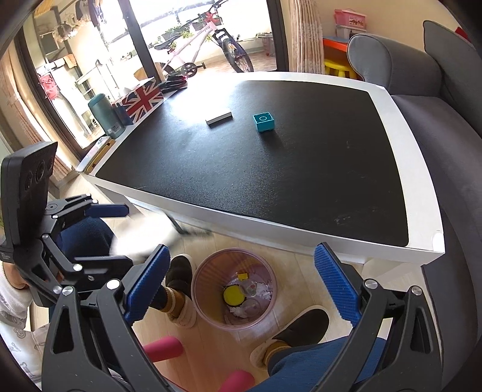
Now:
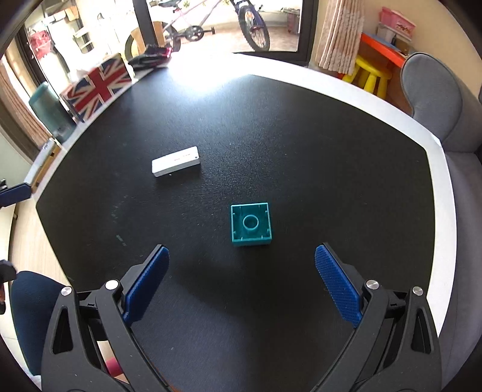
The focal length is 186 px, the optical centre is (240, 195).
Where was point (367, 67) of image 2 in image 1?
[335, 66]
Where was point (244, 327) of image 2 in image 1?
[273, 162]
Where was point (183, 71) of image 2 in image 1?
[202, 87]
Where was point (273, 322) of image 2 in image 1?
[288, 157]
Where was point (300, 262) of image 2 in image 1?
[293, 134]
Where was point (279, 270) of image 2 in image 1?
[283, 138]
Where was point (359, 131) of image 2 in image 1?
[314, 91]
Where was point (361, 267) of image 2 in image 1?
[328, 133]
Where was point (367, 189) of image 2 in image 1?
[322, 109]
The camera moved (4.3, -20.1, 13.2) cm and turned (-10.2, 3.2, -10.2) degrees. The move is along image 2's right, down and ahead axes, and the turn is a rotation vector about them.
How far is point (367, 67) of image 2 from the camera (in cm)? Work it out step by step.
Same point in image 1: (335, 66)
Lens distortion: too large to triangulate
Depth by eye ≈ 71.8 cm
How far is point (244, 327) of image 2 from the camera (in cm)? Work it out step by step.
Same point in image 1: (273, 162)
Lens distortion: too large to triangulate
Depth by eye ≈ 12.8 cm
